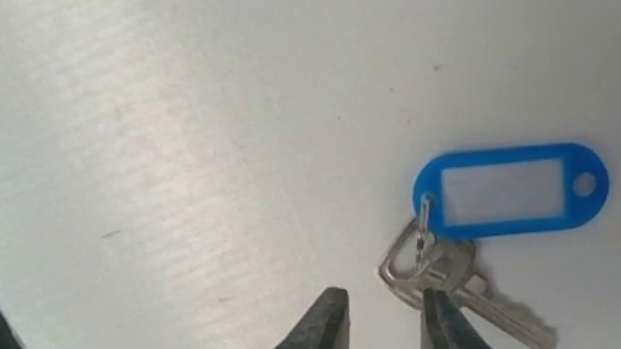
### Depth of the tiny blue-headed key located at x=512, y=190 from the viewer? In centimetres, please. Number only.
17.1

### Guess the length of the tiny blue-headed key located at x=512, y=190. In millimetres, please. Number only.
49

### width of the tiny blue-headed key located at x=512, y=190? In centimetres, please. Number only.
2.2

